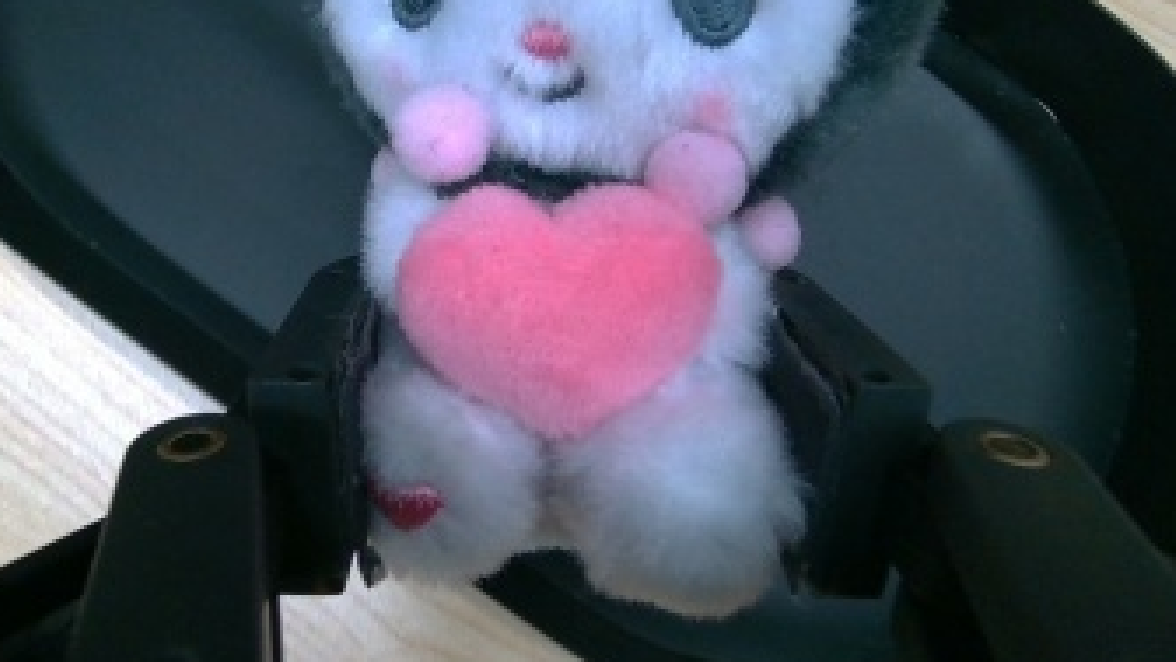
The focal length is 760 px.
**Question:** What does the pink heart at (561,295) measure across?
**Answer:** 2.7 centimetres, roughly.

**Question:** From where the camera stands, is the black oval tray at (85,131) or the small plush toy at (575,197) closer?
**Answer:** Looks like the small plush toy.

